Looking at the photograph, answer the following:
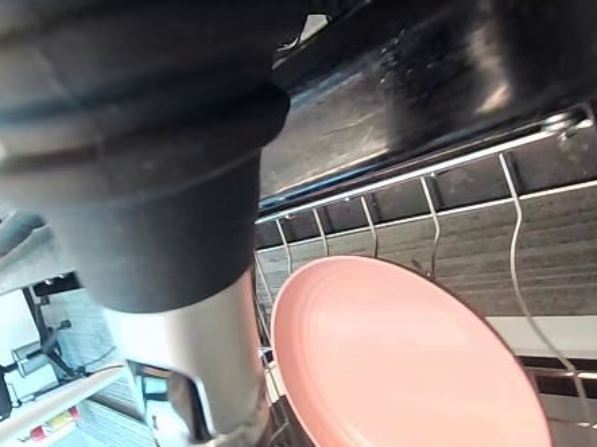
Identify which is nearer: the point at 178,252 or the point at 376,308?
the point at 178,252

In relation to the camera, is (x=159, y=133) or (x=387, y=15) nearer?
(x=159, y=133)

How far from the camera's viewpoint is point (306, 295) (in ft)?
1.137

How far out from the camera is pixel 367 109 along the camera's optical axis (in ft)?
0.370

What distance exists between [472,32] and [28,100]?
9.1 centimetres

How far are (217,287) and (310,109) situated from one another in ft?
0.218

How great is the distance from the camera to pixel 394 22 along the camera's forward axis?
96mm

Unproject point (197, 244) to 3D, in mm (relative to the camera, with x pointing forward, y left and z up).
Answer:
(71, 18, -4)

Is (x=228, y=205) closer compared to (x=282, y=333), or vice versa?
(x=228, y=205)

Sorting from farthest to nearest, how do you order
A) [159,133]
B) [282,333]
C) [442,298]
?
[282,333], [442,298], [159,133]

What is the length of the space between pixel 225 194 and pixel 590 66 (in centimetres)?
8.2

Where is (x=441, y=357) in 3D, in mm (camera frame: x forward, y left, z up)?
(297, -96, -91)

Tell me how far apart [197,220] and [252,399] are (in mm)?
89

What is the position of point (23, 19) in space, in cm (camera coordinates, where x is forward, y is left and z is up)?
(4.7, 3.5, 2.6)

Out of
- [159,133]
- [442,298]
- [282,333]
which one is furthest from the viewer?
[282,333]

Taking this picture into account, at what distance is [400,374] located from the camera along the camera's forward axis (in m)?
0.330

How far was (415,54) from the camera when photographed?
0.100 m

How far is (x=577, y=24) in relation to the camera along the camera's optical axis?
0.090m

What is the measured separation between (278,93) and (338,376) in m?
0.337

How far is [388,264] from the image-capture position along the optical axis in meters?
0.286

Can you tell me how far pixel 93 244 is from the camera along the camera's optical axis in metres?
0.070

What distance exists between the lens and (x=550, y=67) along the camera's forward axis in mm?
96

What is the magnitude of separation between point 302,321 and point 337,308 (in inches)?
1.57
